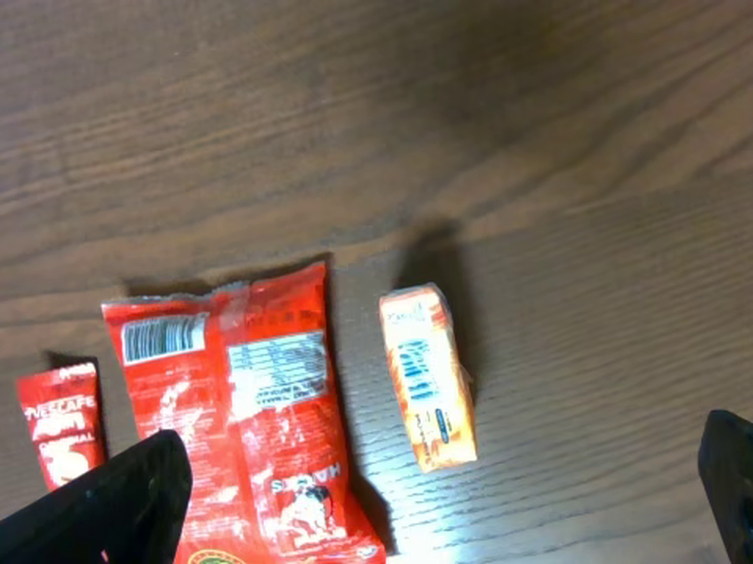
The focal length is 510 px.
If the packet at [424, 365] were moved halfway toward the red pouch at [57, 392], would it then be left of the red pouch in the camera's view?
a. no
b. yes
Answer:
a
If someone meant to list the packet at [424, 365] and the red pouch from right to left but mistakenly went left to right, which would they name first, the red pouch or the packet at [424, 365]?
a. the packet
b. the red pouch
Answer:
b
